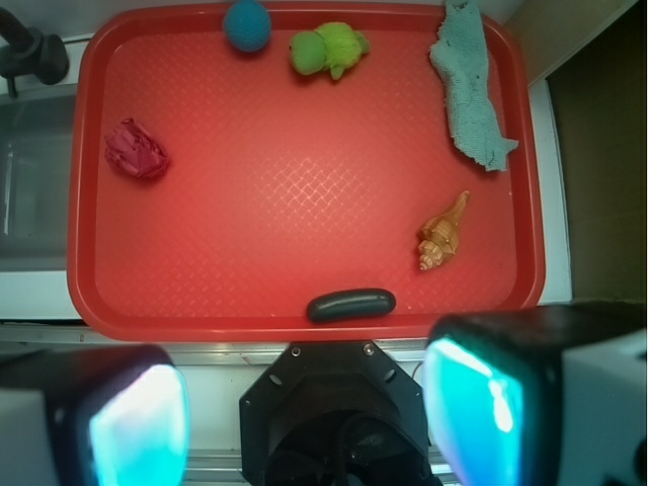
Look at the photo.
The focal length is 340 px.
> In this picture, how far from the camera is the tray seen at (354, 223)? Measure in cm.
approx. 28.8 cm
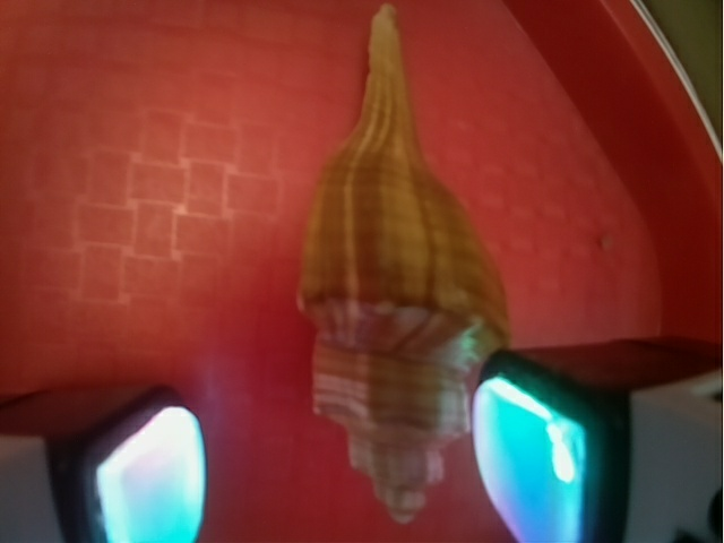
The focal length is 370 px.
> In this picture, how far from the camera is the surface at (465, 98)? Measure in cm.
approx. 7.3 cm
